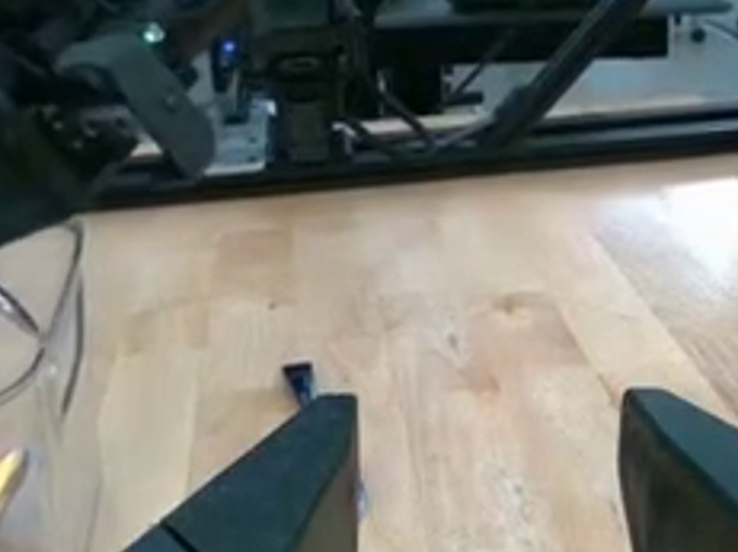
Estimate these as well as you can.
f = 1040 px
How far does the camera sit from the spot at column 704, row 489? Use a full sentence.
The range from the camera to the spot at column 704, row 489 is 8.3 cm.
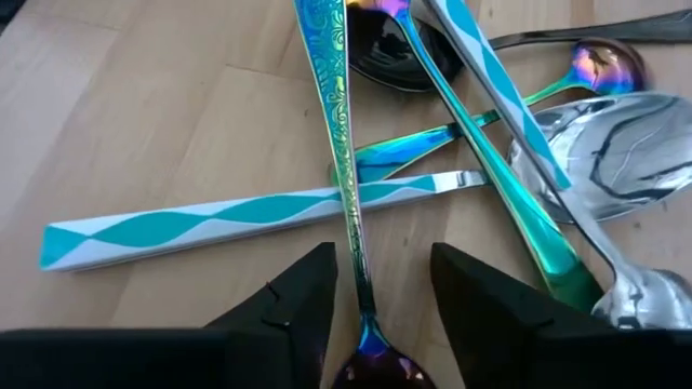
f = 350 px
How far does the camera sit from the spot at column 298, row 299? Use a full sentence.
The range from the camera to the spot at column 298, row 299 is 6.7 cm.
